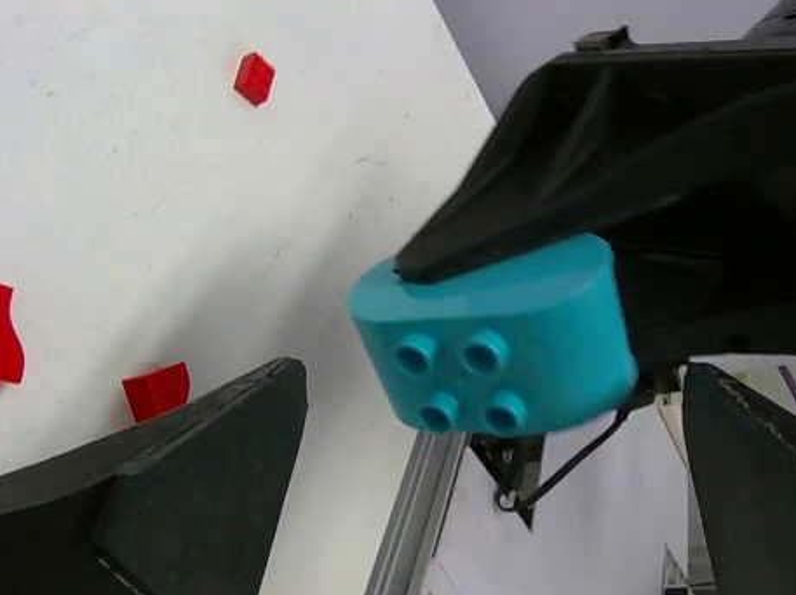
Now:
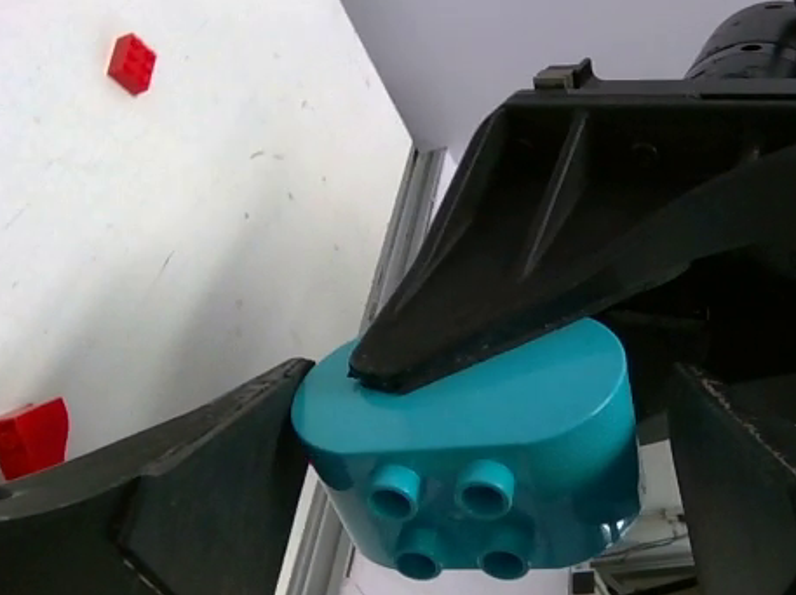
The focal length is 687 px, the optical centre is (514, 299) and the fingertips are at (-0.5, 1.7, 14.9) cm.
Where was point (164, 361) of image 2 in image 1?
[270, 338]
